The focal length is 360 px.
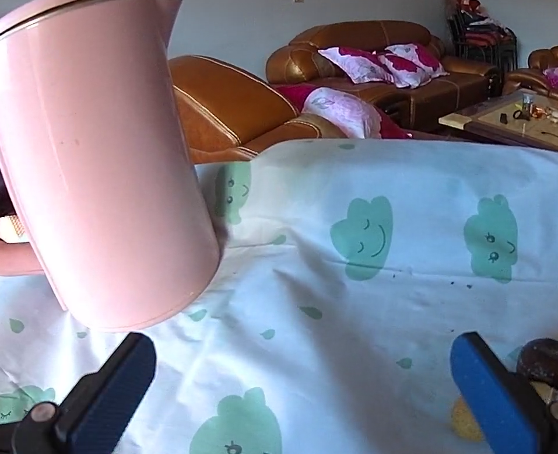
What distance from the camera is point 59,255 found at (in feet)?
0.654

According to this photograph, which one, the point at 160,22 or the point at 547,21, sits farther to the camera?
the point at 547,21

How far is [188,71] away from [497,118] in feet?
4.624

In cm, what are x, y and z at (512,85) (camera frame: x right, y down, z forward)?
(219.9, -137.1, 267.0)

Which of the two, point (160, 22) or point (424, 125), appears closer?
point (160, 22)

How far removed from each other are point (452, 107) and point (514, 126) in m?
1.101

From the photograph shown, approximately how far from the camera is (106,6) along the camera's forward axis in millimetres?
145

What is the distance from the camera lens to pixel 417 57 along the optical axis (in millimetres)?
2521

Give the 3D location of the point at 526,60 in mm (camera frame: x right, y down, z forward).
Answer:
(2834, -1962, 3072)

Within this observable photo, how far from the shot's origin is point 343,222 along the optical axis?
25.7cm

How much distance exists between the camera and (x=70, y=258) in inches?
7.85

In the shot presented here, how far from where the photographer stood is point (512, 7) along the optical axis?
9.481 feet

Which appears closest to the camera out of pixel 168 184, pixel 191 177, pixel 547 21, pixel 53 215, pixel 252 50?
pixel 53 215

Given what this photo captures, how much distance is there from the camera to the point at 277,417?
15.5cm

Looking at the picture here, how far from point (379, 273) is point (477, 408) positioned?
16.6cm

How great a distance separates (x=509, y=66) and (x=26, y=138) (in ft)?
14.403

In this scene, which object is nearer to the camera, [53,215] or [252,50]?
[53,215]

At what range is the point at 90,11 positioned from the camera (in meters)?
0.139

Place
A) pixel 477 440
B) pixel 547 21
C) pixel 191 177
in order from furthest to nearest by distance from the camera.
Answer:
pixel 547 21 > pixel 191 177 > pixel 477 440

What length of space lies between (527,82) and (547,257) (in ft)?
11.270

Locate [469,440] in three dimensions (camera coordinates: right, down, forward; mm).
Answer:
(87, 100, 127)

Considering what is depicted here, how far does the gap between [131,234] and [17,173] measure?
8.4 cm

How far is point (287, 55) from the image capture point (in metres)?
2.303
